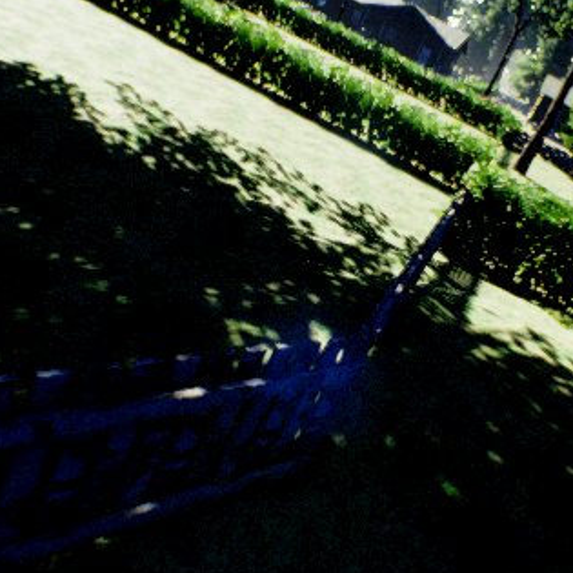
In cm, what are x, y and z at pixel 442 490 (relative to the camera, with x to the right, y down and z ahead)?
(116, 148, 431)

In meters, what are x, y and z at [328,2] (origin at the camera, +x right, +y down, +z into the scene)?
(5.37, -36.35, 71.43)

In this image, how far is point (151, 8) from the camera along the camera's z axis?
21456mm

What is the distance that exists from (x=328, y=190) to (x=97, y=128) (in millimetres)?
5262

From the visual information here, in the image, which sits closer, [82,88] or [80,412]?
[80,412]

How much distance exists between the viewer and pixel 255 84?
21.1 meters

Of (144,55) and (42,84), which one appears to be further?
(144,55)

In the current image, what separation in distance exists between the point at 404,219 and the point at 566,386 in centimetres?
804

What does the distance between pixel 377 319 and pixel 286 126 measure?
1425 centimetres

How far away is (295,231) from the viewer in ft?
31.2

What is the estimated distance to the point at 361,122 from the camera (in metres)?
19.7

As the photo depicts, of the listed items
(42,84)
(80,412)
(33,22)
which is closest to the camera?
(80,412)

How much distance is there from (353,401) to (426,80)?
4174cm

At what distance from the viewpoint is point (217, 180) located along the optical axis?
1133 cm

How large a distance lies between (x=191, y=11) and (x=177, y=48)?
4.95 feet

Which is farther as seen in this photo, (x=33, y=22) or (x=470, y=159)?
(x=470, y=159)

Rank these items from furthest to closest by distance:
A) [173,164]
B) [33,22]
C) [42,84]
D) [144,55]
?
1. [144,55]
2. [33,22]
3. [42,84]
4. [173,164]

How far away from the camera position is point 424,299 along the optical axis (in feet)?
25.7

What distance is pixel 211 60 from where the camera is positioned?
21.4 metres

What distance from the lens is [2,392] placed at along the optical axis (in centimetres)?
225

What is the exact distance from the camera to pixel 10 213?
262 inches

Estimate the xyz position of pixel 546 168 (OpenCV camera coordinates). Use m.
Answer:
(17.98, -8.27, 38.22)

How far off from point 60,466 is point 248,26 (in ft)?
67.5
